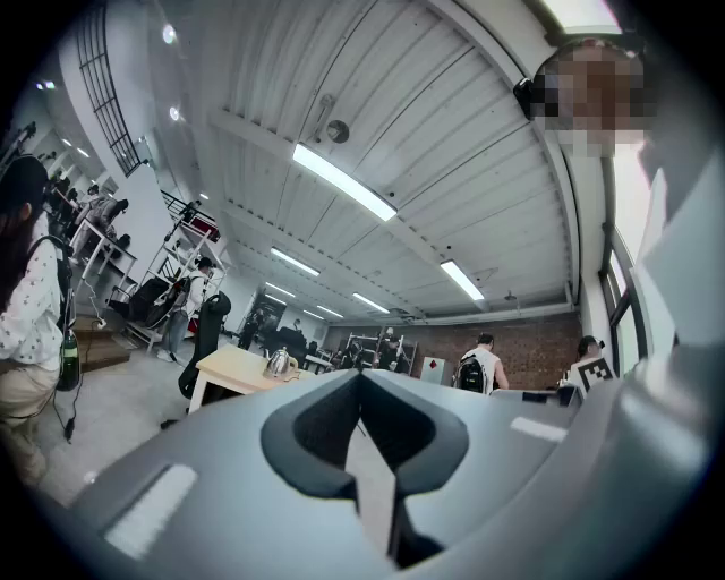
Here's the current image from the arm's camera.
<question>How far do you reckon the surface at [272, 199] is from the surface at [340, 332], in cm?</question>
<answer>about 345.7 centimeters</answer>
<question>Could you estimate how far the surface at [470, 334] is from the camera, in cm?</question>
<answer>about 234.9 centimeters</answer>
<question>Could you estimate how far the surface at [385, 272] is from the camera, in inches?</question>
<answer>about 94.1 inches</answer>
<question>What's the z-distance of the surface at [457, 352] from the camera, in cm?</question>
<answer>about 240.3 centimeters</answer>
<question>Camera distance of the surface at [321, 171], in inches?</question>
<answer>about 37.2 inches</answer>
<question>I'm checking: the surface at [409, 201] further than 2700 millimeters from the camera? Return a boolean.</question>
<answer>false</answer>
